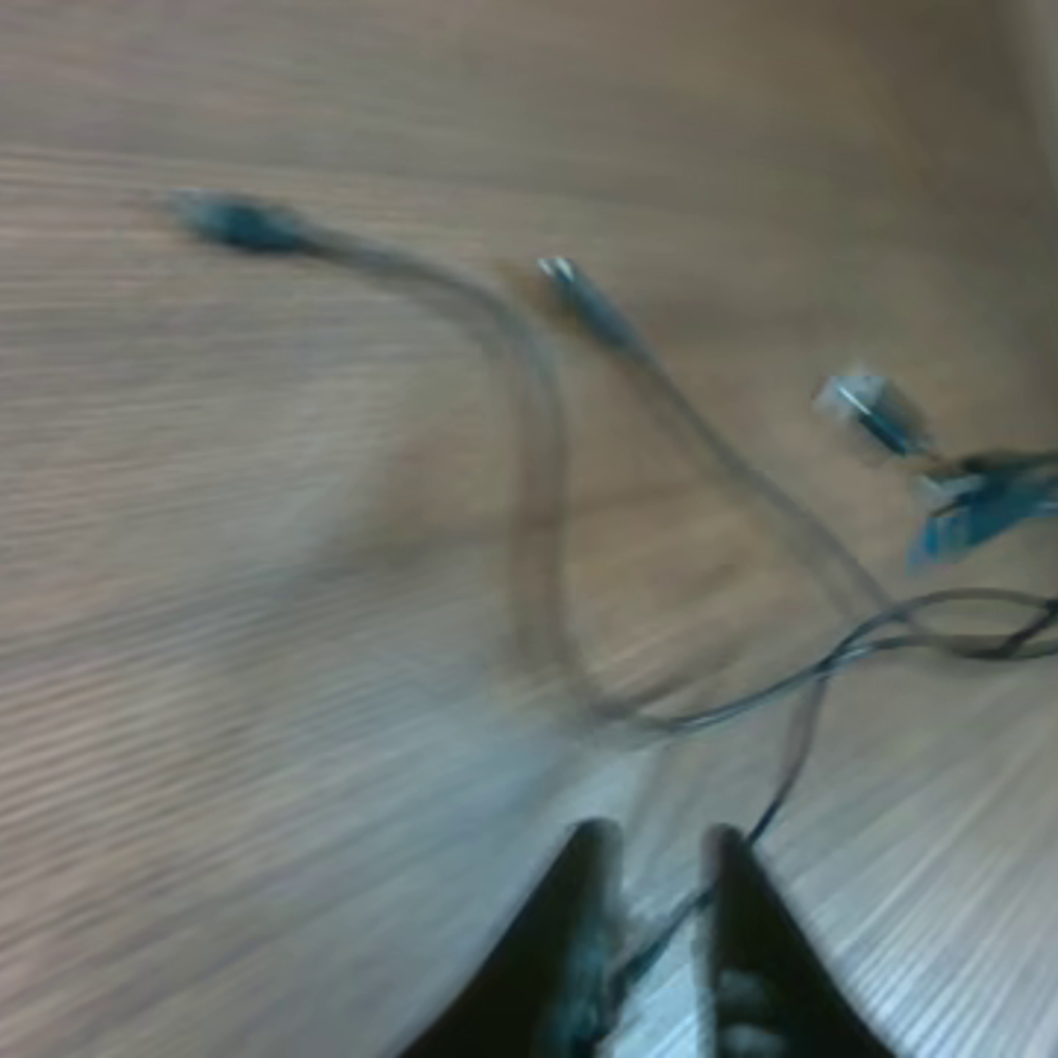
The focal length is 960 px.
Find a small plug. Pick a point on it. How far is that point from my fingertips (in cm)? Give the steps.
Where the fingertips would meet: pixel (662, 868), depth ≈ 9.5 cm
Small plug: pixel (242, 221), depth ≈ 22.0 cm
Ahead = object depth - fingertip depth = 22.0 - 9.5 = 12.5 cm
Right of the fingertips ≈ -9.9 cm
Down from the fingertips ≈ -10.6 cm
Straight-line distance = sqrt(ahead^2 + right^2 + down^2) = sqrt(12.5^2 + (-9.9)^2 + (-10.6)^2) = 19.1 cm
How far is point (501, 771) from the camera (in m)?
0.24
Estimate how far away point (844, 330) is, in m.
0.42
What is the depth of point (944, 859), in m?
0.39
